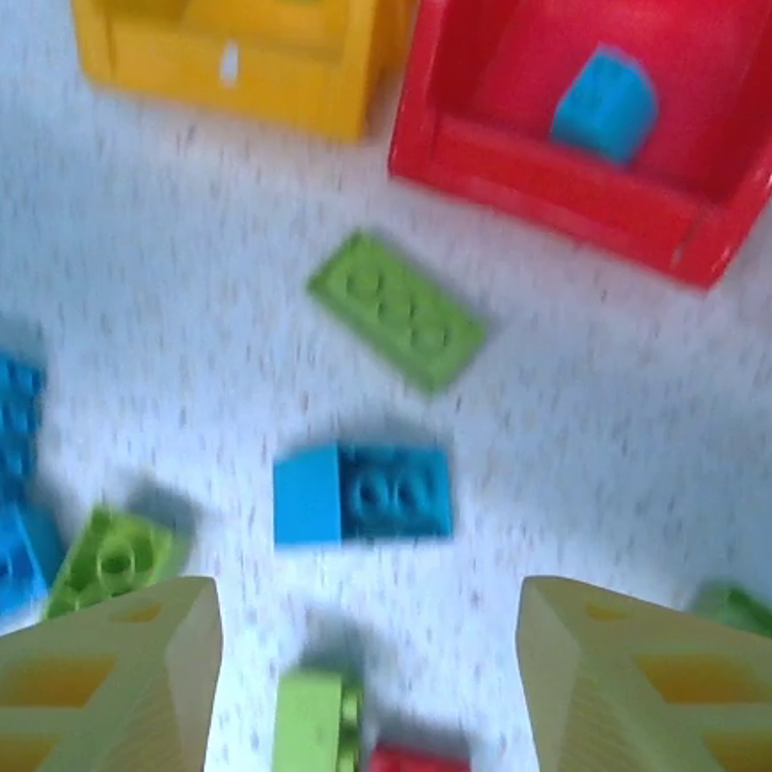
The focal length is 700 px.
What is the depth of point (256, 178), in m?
0.291
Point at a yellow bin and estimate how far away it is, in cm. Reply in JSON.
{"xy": [160, 45], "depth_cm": 26.4}
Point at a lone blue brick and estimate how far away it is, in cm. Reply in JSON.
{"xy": [364, 492], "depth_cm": 22.5}
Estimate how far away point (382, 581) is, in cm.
24.0
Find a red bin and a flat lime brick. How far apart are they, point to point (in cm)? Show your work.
Red bin: at (551, 187), depth ≈ 23.4 cm
Flat lime brick: at (396, 311), depth ≈ 25.9 cm
Offset in the image plane ≈ 6.5 cm
Depth offset = 25.9 − 23.4 = 2.5 cm
Distance = √(offset in the image plane² + depth offset²) = √(6.5² + 2.5²) = 7.0 cm
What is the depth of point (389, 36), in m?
0.254
